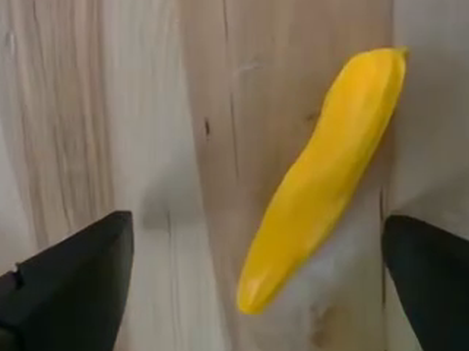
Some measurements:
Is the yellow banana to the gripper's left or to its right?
right
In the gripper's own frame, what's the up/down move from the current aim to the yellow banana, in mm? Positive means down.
-12
